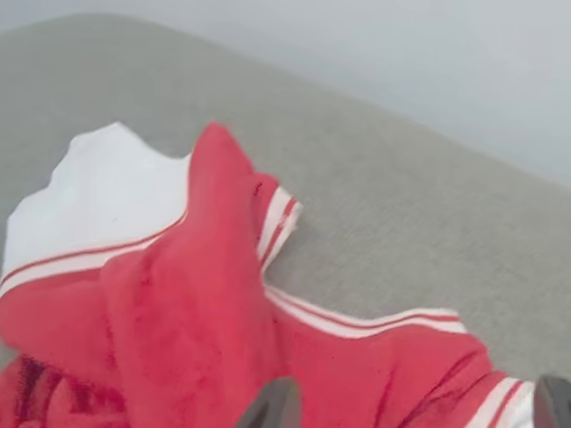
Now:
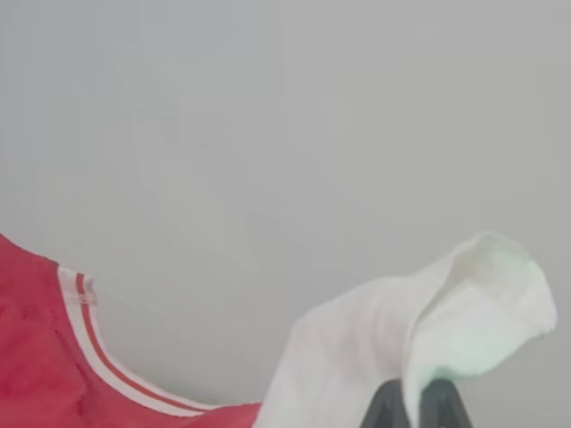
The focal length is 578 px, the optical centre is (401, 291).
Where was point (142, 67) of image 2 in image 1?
out of view
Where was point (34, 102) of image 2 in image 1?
out of view
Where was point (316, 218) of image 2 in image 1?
out of view
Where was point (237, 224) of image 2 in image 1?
out of view
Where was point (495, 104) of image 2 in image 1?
out of view
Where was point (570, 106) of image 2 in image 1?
out of view
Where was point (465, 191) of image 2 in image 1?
out of view
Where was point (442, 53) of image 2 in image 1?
out of view
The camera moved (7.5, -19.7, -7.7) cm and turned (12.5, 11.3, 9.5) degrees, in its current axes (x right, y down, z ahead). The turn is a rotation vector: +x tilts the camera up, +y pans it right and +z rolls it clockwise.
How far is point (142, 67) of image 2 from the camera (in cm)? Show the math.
Match in image 1: out of view, so can't triangulate
Estimated depth ≈ 51.7 cm
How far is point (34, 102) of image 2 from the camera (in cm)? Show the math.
Match in image 1: out of view, so can't triangulate
Estimated depth ≈ 56.4 cm
